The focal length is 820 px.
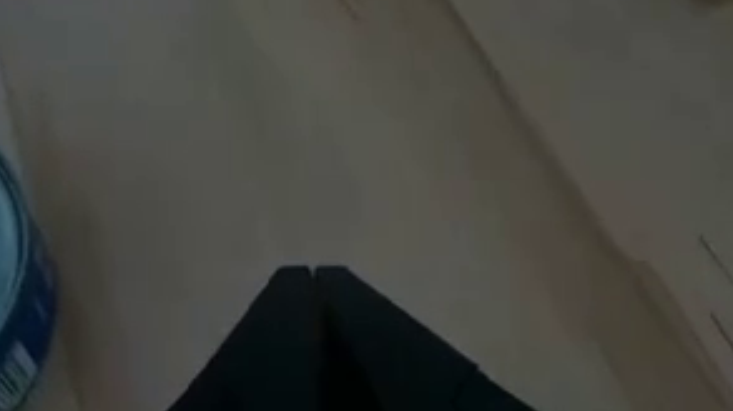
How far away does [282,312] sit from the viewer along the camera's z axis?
0.087 metres

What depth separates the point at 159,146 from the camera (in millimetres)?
219

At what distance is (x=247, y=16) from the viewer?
247mm

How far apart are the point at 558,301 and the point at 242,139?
91 mm

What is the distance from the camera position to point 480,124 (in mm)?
233

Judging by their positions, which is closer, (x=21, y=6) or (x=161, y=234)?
(x=161, y=234)

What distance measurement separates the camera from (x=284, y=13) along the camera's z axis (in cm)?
24.9

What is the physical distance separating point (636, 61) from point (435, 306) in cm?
10.3

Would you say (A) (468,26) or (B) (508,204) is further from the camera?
(A) (468,26)

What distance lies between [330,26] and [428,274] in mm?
86

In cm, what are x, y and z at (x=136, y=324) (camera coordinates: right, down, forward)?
(-5.6, 2.9, 19.2)

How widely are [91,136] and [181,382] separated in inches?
3.00

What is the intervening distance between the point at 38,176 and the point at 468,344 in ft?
0.391

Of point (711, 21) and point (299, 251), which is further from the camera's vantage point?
point (711, 21)

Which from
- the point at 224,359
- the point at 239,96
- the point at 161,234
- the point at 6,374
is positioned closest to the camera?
the point at 224,359

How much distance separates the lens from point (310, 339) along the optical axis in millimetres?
81

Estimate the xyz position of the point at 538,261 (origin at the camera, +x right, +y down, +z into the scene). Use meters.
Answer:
(0.041, 0.014, 0.213)

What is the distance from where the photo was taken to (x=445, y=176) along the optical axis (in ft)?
0.732

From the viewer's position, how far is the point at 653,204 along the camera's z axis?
8.85 inches

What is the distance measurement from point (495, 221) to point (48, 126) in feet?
0.408

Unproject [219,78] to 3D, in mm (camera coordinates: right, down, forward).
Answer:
(-43, -37, 234)

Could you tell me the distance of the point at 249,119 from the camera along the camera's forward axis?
227 mm

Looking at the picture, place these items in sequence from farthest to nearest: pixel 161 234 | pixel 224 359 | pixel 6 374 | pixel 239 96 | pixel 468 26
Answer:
pixel 468 26 → pixel 239 96 → pixel 161 234 → pixel 6 374 → pixel 224 359
